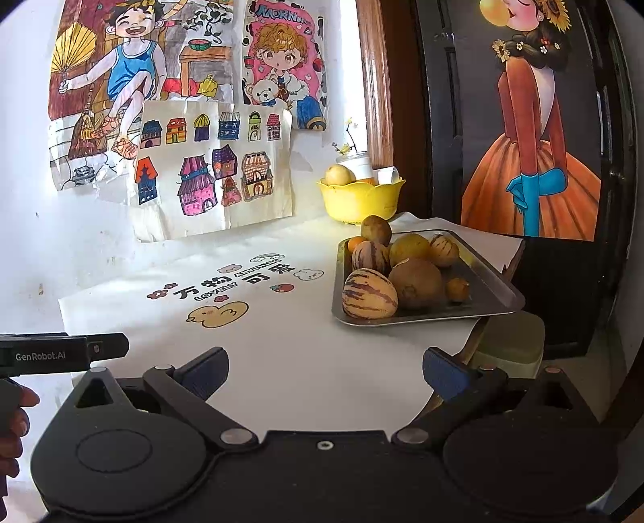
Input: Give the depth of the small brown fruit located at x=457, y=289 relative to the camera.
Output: 29.6 cm
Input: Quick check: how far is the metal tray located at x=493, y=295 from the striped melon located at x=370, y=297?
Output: 15.8 cm
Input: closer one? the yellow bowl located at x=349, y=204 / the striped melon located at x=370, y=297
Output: the striped melon
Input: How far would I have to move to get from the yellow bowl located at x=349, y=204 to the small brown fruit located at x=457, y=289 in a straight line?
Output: 39.1 cm
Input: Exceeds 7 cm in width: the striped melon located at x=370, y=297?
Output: no
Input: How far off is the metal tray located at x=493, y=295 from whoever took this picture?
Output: 30.5 cm
